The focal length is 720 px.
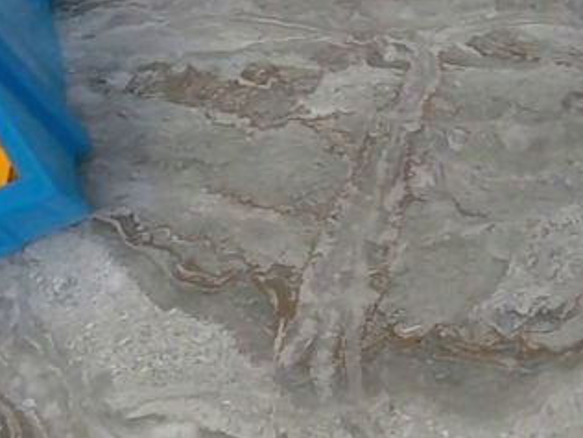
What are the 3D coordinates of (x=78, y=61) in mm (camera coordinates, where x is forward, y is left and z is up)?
(470, 135, 99)

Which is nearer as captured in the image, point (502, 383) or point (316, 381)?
point (502, 383)

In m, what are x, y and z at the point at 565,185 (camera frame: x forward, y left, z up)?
(0.345, -0.133, 0.016)

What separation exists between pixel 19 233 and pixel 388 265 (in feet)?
0.627

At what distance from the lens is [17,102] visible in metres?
0.370

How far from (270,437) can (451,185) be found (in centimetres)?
15.2

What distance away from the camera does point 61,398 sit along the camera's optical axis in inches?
14.43

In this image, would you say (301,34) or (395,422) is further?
(301,34)

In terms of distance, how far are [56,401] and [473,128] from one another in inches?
10.06

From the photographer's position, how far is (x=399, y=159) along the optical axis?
37.6 centimetres

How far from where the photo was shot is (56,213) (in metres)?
0.372

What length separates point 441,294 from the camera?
33.7 cm

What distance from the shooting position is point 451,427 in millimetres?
309

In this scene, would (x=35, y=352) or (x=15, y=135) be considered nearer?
(x=15, y=135)

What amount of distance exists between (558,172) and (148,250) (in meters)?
0.215

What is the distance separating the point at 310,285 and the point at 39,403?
0.499ft

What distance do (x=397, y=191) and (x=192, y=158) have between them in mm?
120

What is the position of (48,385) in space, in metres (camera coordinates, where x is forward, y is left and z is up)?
(0.372, 0.125, -0.086)

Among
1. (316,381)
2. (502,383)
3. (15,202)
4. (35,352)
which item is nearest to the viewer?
(502,383)

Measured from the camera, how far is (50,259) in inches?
16.02

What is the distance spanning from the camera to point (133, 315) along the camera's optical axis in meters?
0.377

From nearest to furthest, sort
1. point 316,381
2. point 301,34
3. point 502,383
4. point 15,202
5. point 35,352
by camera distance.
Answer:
point 502,383, point 316,381, point 15,202, point 35,352, point 301,34

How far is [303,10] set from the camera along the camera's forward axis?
17.29 inches
